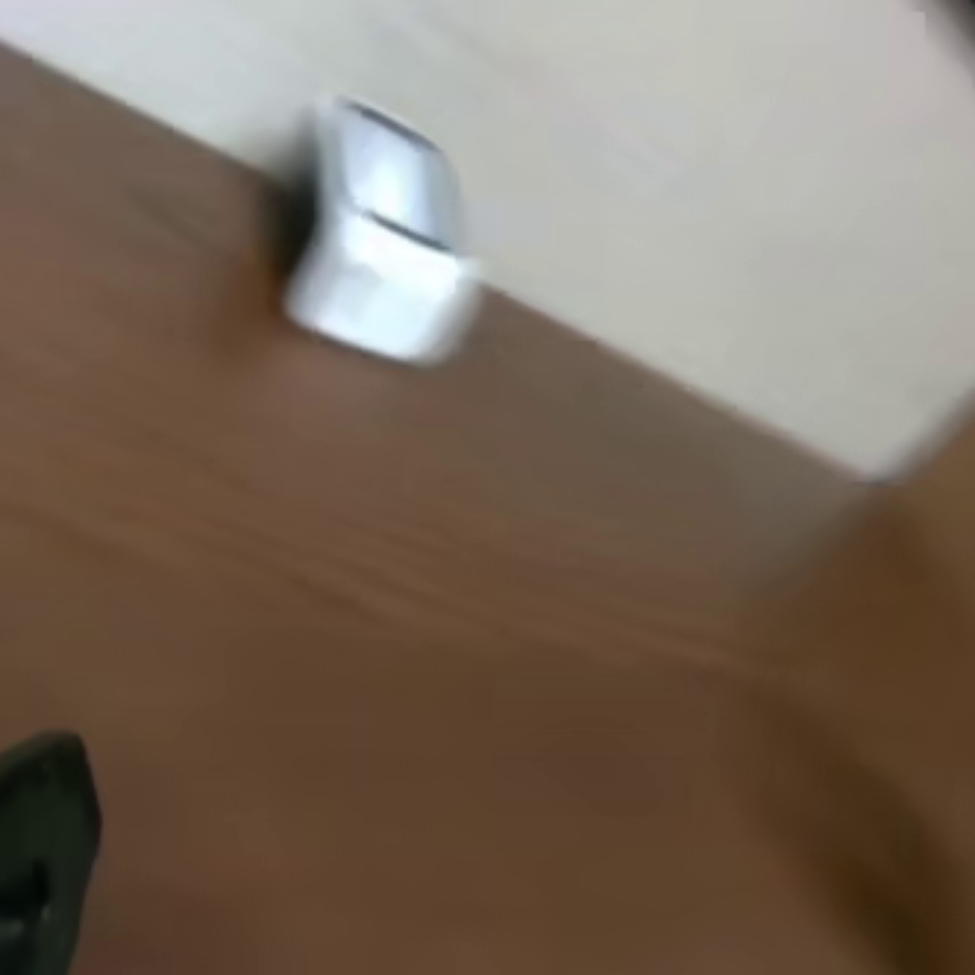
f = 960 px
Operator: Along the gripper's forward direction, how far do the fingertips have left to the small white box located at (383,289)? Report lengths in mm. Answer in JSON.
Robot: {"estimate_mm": 403}
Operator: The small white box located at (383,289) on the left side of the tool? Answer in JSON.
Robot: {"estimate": true}
